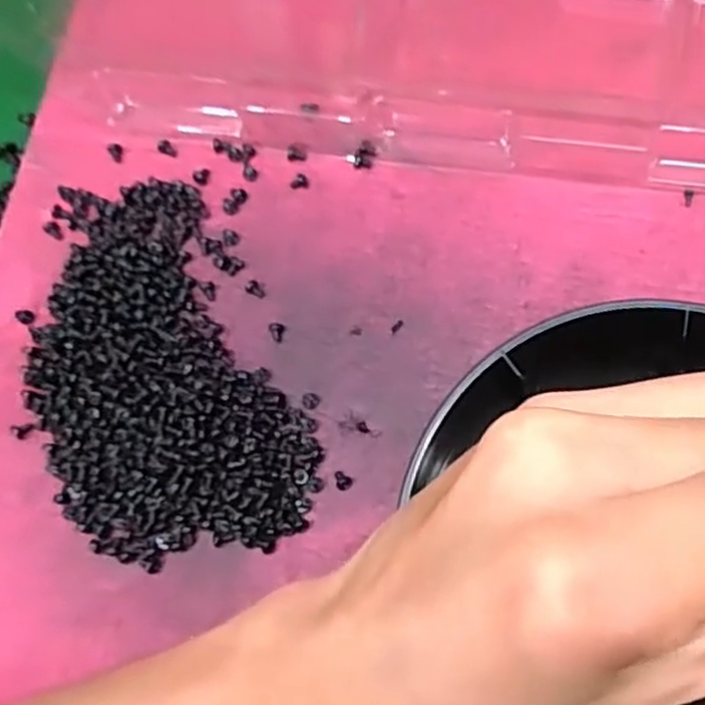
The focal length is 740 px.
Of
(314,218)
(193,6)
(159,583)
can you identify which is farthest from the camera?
(193,6)

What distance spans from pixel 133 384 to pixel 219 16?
0.155 metres

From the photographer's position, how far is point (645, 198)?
0.262 metres

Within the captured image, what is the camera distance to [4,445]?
0.931ft

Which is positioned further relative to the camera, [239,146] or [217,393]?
[239,146]

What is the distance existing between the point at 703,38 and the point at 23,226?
0.264 m

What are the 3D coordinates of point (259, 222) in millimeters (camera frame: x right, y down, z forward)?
(-29, -46, 295)

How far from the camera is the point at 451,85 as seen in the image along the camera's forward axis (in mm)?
294

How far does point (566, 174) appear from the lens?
27.1cm

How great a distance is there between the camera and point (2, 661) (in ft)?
0.859

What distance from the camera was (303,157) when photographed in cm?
29.8

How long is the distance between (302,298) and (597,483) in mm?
178

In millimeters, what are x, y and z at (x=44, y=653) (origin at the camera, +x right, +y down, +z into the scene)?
(-93, 97, 259)

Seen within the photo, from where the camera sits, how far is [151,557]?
25.8 cm

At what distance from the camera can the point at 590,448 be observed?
4.60 inches

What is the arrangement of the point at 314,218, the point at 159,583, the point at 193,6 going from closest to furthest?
1. the point at 159,583
2. the point at 314,218
3. the point at 193,6

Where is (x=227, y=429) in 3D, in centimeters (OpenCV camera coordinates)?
(-3.8, 2.7, 26.1)

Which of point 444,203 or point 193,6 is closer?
point 444,203

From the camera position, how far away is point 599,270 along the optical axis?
0.840 feet

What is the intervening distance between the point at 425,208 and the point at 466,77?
0.186ft

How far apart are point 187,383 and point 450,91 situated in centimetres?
14.5

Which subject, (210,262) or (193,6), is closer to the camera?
(210,262)

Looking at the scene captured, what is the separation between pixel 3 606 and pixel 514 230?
0.690 feet
